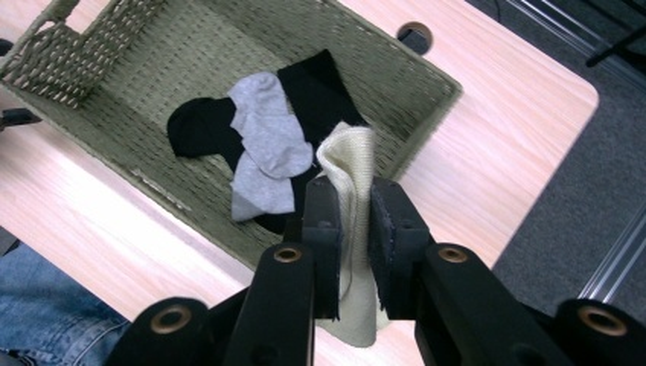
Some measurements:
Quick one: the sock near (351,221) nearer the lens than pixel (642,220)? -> Yes
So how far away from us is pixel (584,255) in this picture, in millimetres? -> 1023 millimetres
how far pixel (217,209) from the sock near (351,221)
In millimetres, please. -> 350 millimetres
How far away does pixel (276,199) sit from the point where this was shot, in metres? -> 0.403 metres
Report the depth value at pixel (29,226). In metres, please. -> 0.425 metres
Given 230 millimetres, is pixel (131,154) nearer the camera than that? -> No
